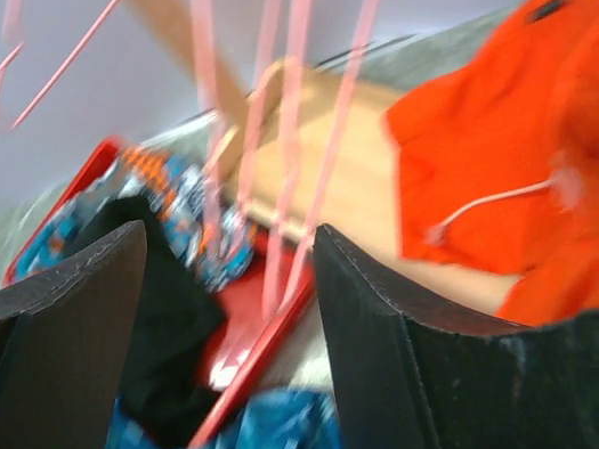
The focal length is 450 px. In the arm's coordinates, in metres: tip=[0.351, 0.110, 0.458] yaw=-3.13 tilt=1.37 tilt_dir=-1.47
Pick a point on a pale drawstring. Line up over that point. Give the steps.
Pale drawstring: at (565, 180)
Spot straight below the gripper: (402, 355)
Error right in the image ≈ 0.160 m
Error up in the image ≈ 0.105 m
Image right, in the arm's axes = (cos(yaw), sin(yaw)) = (cos(-3.13), sin(-3.13)) = (-1.000, -0.012)
Image up, in the arm's axes = (-sin(yaw), cos(yaw)) = (0.012, -1.000)
Move = error right × image right + error up × image up = 0.160 × (-1.000, -0.012) + 0.105 × (0.012, -1.000) = (-0.159, -0.107) m
Goal = tip + move = (0.351, 0.110) + (-0.159, -0.107) = (0.192, 0.003) m
Length of the move = √((-0.159)² + (-0.107)²) = 0.192 m
Lined up before moving (within 0.02 m)? 0.192 ≥ 0.02, so no
